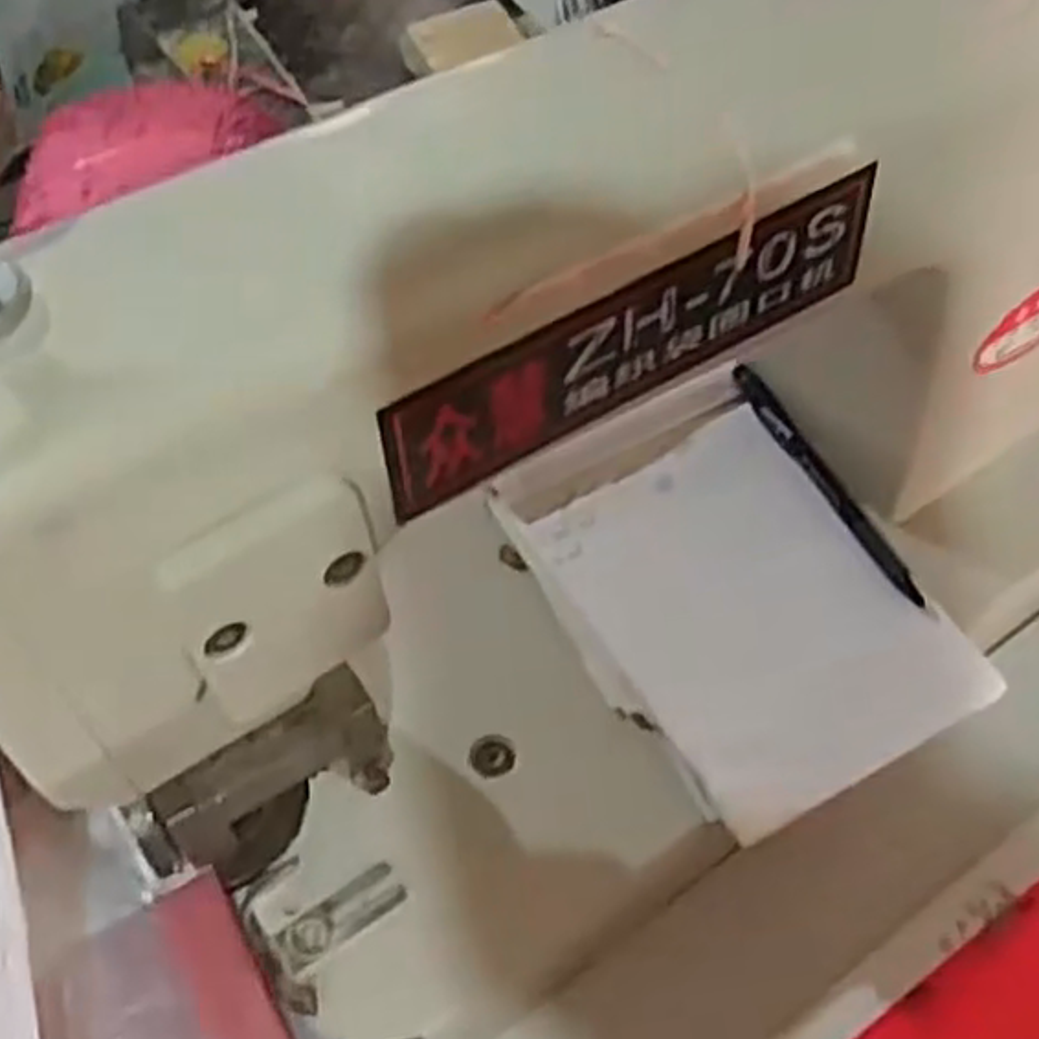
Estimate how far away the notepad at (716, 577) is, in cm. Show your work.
Edge pixels: (633, 414), (909, 754)
Real size ~ 18.2 cm
Size in the image = sqrt((909 - 633)**2 + (754 - 414)**2) = 438 px
Focal length ~ 1200 px
Depth = focal length * real size / size in the image = 1200 * 18.2 / 438 = 49.9 cm
